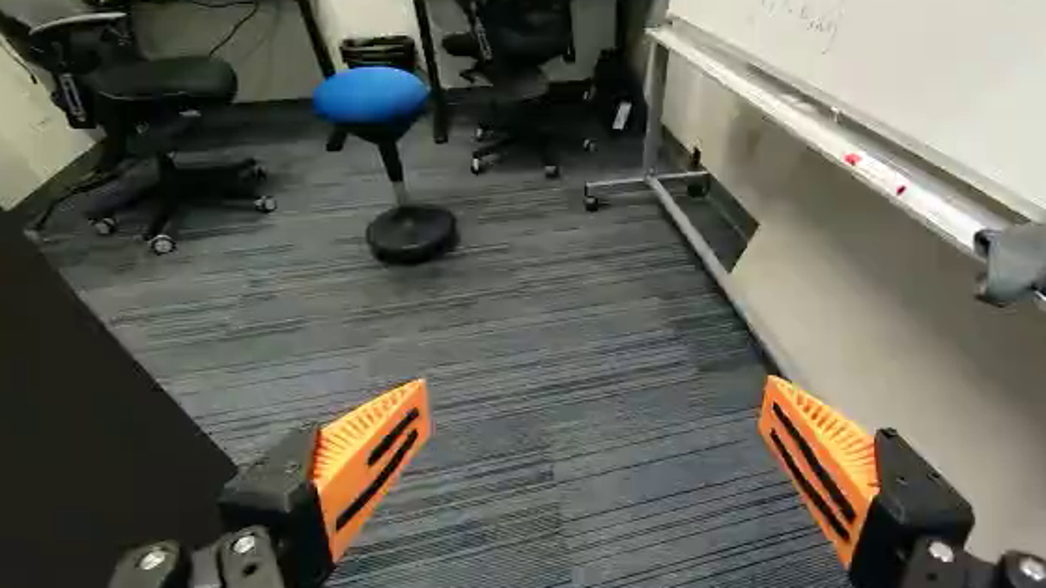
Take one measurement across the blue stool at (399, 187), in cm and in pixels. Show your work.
True span ≈ 62.6 cm
Opposite edges: (361, 68), (423, 260)
Span in pixels = √((423 - 361)² + (260 - 68)²) = 202 px
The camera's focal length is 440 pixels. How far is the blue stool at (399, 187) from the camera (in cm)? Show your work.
Depth = focal length × true span / span in pixels = 440 × 62.6 / 202 = 136.4 cm
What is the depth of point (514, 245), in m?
1.71
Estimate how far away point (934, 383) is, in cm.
84.2
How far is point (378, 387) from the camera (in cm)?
120.5
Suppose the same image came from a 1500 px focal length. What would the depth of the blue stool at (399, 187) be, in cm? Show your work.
Depth = focal length × true span / span in pixels = 1500 × 62.6 / 202 = 464.9 cm
